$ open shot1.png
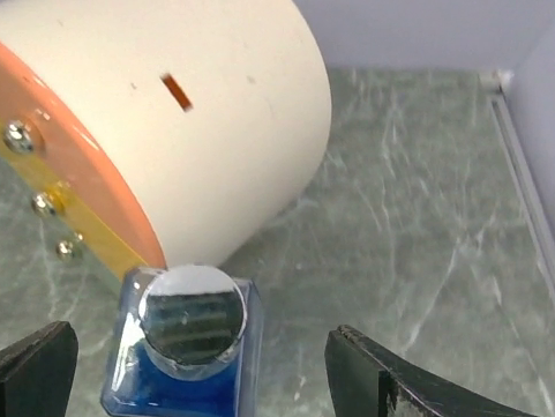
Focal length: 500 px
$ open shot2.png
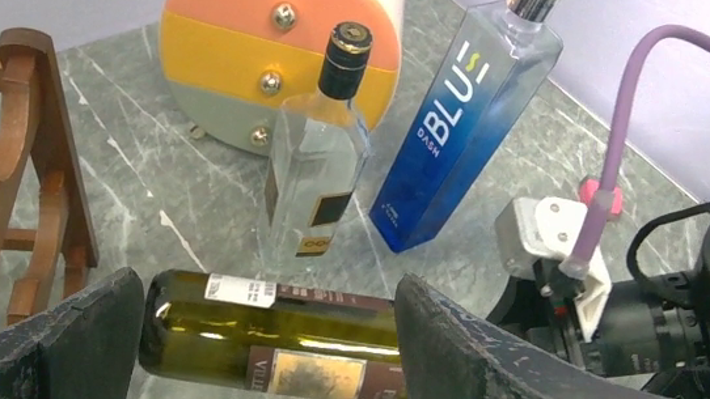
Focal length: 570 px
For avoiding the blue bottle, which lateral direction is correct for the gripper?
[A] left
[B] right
A
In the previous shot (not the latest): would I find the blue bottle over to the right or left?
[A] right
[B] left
B
